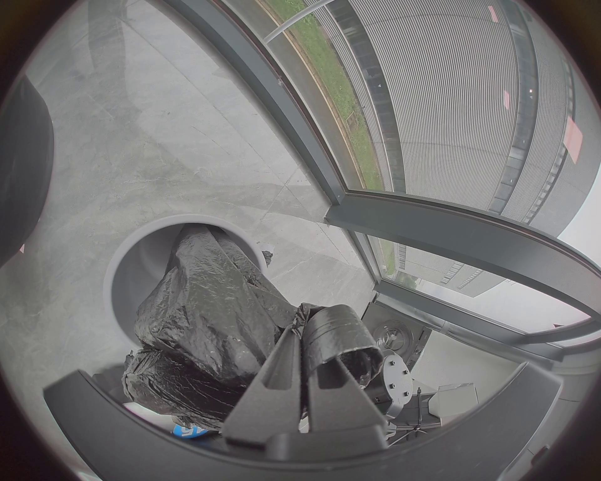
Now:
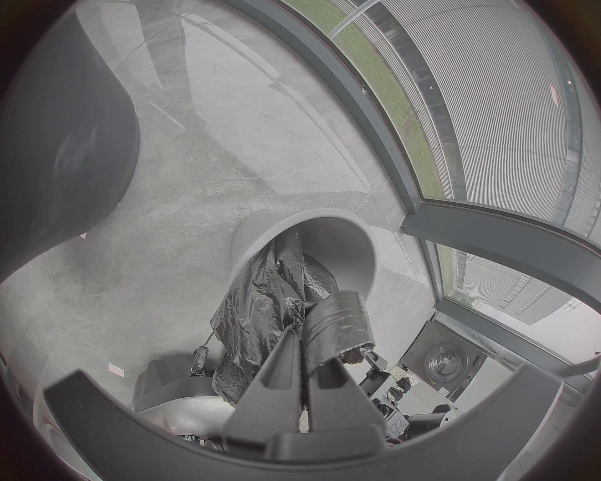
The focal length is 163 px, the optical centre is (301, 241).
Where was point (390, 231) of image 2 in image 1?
[313, 223]
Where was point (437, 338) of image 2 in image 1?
[382, 317]
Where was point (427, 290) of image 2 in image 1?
[363, 275]
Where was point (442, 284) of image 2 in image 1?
[378, 269]
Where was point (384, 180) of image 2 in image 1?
[304, 173]
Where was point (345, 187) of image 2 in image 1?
[256, 182]
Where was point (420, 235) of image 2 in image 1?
[347, 226]
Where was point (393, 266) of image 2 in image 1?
[321, 256]
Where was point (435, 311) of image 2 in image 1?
[376, 293]
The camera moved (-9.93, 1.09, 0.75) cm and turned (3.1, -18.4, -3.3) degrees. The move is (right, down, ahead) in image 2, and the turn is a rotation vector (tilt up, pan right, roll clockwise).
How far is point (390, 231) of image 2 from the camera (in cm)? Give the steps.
Same point in image 1: (313, 223)
Lens distortion: too large to triangulate
Depth ≈ 60.3 cm
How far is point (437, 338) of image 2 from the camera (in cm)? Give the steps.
Same point in image 1: (382, 317)
Lens distortion: too large to triangulate
Depth ≈ 126.1 cm
